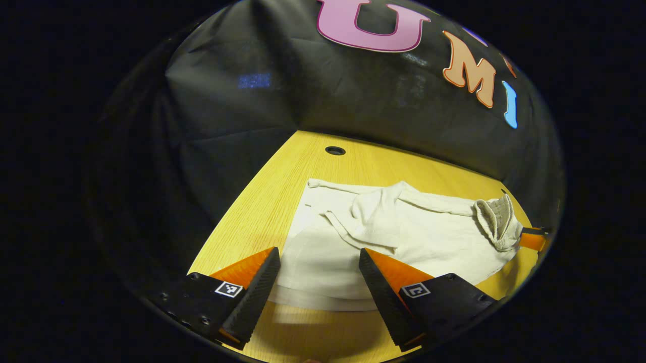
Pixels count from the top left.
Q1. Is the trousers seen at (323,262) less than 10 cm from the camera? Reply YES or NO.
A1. NO.

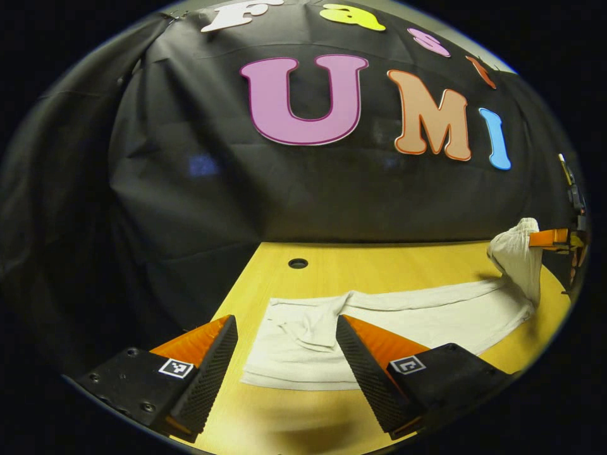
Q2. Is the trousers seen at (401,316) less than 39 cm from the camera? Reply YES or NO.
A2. YES.

